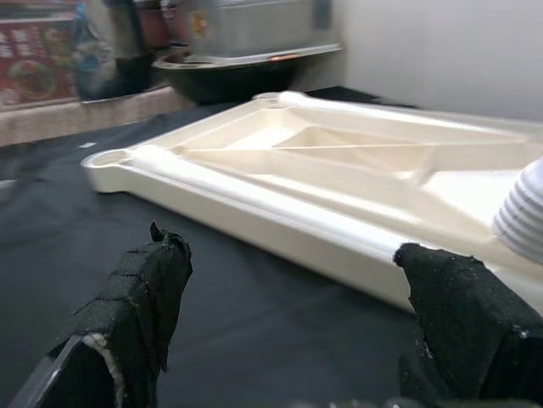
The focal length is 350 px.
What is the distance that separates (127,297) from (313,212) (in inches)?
8.48

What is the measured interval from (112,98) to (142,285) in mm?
920

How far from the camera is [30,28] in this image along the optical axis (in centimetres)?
77.0

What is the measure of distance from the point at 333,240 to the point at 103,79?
829mm

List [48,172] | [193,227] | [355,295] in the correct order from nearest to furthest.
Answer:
1. [355,295]
2. [193,227]
3. [48,172]

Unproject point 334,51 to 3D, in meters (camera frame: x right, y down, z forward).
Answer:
(0.126, -0.326, 0.731)

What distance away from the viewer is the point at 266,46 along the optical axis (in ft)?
2.212

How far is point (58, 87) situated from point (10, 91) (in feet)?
0.323

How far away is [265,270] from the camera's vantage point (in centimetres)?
27.1

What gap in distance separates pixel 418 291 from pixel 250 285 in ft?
0.586

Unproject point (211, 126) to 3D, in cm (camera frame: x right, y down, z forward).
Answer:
(-9.4, -11.6, 50.8)

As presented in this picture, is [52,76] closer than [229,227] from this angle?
No

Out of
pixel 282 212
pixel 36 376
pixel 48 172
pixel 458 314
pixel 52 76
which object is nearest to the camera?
pixel 36 376

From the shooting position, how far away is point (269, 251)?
293mm

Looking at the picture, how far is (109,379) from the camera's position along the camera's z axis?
6.2cm

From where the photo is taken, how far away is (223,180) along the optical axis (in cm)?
32.8

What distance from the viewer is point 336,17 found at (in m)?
0.714

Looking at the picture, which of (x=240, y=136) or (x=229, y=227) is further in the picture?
(x=240, y=136)

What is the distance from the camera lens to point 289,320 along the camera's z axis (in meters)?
0.228

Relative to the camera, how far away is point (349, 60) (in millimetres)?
744

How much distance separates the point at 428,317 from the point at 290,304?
0.160m

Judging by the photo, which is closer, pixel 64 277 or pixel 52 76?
pixel 64 277

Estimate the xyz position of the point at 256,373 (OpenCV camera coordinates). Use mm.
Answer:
(-11, 95, 196)
